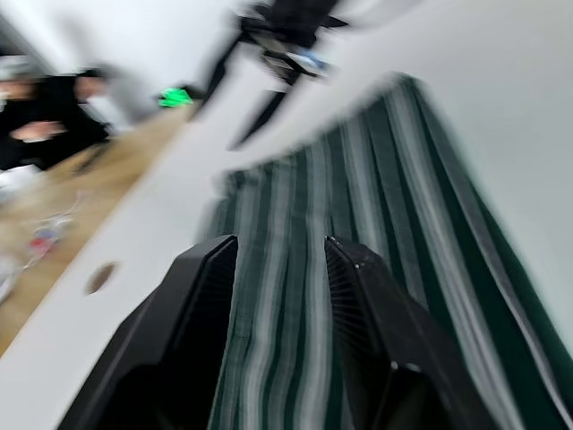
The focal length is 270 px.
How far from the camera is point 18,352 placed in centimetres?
35.0

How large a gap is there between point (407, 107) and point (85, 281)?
0.46m

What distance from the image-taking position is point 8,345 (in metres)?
0.38

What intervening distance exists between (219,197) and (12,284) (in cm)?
51.2

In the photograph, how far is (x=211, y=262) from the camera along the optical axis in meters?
0.07

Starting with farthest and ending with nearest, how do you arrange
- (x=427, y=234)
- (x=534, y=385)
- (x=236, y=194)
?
(x=236, y=194) > (x=427, y=234) > (x=534, y=385)

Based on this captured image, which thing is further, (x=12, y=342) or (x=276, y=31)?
(x=12, y=342)

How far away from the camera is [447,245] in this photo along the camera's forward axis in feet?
0.54

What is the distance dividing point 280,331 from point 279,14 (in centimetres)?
22.4

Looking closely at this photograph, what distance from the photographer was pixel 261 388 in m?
0.17

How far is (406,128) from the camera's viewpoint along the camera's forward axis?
0.810 ft

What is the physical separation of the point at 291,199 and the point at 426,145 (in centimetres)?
12.6

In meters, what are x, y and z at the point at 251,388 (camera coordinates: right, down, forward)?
(-0.024, 0.100, 0.170)

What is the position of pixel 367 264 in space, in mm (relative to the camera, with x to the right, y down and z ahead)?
(21, 9, 71)

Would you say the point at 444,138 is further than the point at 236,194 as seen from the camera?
No

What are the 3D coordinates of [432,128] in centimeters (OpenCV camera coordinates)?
(12.2, -8.6, 23.1)

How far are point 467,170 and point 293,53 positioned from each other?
15.5cm

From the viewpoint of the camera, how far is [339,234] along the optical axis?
212 mm

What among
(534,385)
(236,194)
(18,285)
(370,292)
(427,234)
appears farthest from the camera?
(18,285)

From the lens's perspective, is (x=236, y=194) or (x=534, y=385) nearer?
(x=534, y=385)

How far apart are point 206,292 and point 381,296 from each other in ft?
0.14

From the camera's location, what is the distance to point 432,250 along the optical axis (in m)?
0.17

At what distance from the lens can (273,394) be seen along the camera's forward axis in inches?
6.35
